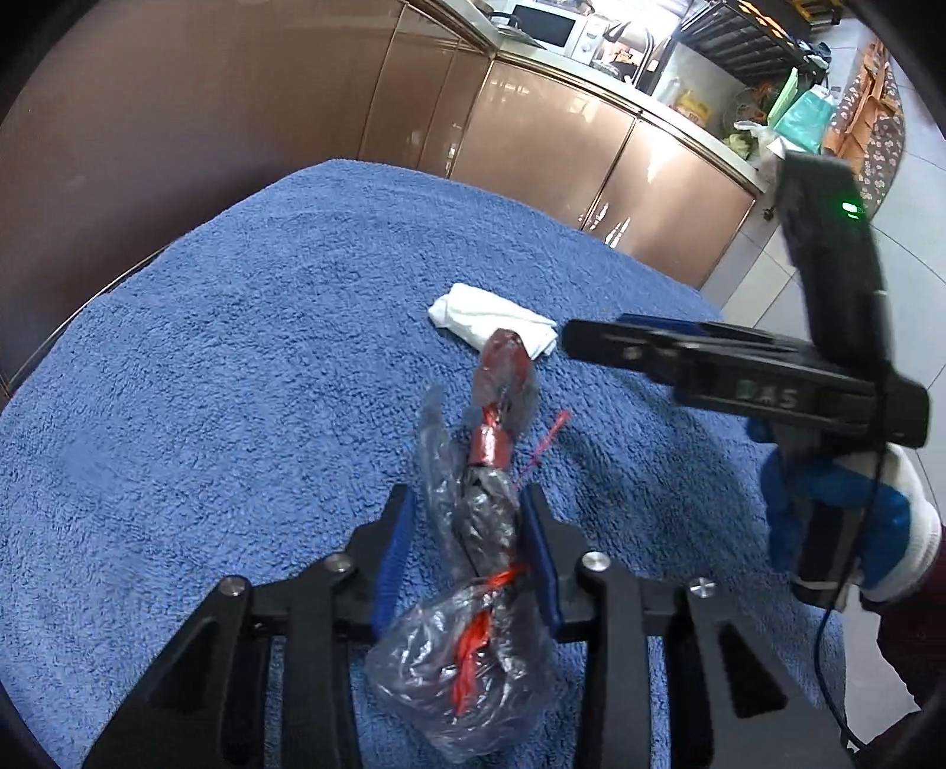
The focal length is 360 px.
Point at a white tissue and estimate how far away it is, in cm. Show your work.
Location: (467, 310)
Edges: (436, 300), (552, 351)
Size in the image = sqrt((552 - 436)**2 + (351 - 300)**2) = 127 px
Actual size ~ 7.4 cm
Distance from the camera = focal length * actual size / size in the image = 360 * 7.4 / 127 = 21.0 cm
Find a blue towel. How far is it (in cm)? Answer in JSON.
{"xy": [224, 412], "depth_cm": 12.3}
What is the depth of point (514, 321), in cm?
20.3
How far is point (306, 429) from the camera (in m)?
0.133
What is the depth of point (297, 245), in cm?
21.1
